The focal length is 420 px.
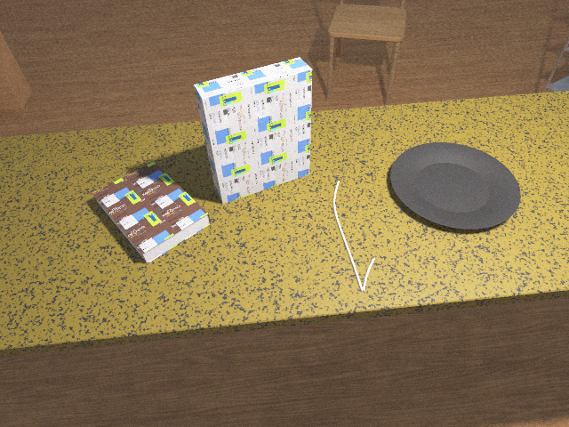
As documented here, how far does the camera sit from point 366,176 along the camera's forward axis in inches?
37.44

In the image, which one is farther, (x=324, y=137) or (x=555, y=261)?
(x=324, y=137)

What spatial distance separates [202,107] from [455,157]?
1.947 feet

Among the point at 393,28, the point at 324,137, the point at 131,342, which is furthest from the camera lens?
the point at 393,28

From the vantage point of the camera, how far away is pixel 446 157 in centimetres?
97.5

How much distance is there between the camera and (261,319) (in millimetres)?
719

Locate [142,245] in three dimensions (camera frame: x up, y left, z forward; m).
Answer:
(-0.060, 0.269, 0.794)

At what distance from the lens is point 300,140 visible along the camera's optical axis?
0.876 m

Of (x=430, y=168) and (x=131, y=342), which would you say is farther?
(x=430, y=168)

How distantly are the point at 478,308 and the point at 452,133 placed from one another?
38.78 inches

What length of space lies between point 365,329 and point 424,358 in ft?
0.786

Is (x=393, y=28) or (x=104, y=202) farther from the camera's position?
(x=393, y=28)

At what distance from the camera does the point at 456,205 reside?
0.878m

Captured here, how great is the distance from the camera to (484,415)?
1.457 meters

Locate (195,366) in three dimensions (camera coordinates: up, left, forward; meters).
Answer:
(-0.586, 0.341, 1.601)

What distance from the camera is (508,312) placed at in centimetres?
171.7

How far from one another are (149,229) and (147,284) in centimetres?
10.9

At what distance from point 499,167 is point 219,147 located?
24.39 inches

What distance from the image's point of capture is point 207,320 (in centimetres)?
72.1

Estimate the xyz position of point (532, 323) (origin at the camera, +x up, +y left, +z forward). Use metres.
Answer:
(-0.441, -0.994, 1.683)

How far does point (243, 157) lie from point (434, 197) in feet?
1.359

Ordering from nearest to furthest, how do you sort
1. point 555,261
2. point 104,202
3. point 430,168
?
point 555,261
point 104,202
point 430,168

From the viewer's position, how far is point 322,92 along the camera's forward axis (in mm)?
2852
